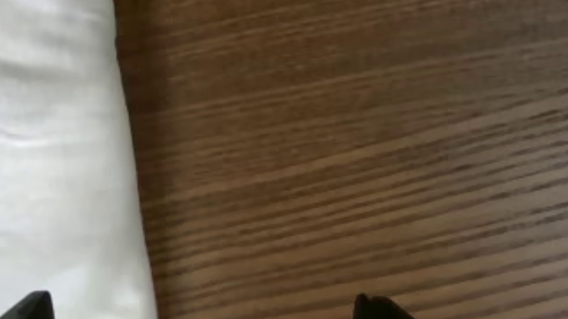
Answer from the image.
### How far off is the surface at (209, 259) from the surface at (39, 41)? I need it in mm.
96 mm

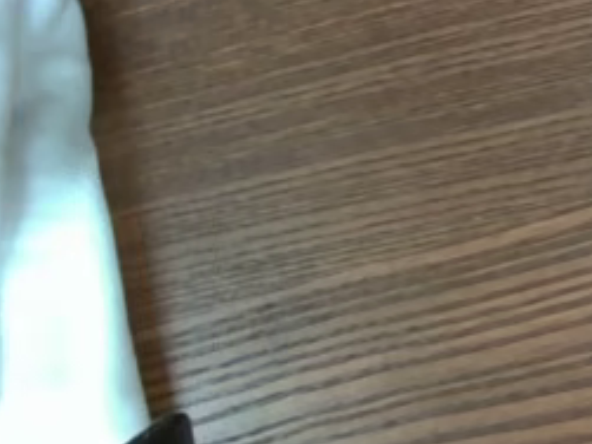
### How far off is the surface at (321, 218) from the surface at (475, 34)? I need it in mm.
60 mm

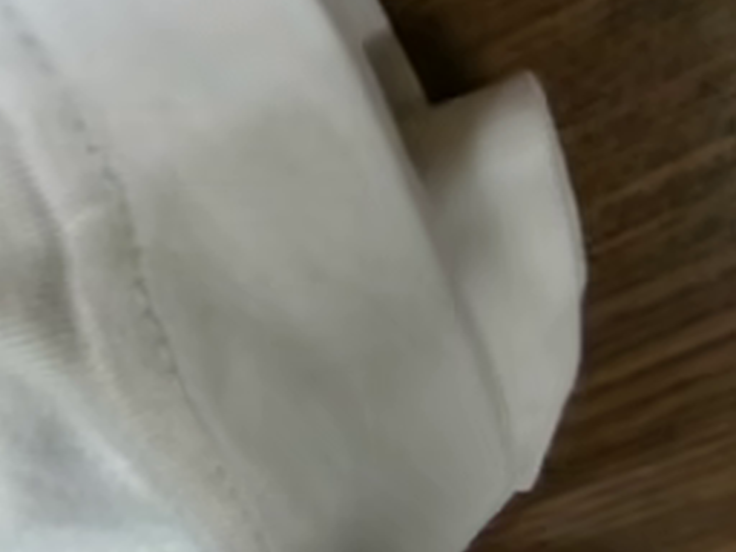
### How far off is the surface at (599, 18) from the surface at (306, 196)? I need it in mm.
28 mm

